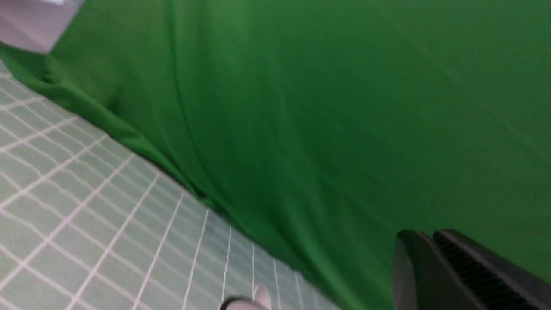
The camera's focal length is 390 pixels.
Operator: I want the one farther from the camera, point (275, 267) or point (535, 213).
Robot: Point (535, 213) is the more distant one.
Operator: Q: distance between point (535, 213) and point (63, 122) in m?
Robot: Close to 0.821 meters.
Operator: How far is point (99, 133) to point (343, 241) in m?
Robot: That's roughly 0.447 meters.
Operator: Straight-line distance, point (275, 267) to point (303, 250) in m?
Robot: Approximately 0.078 meters.
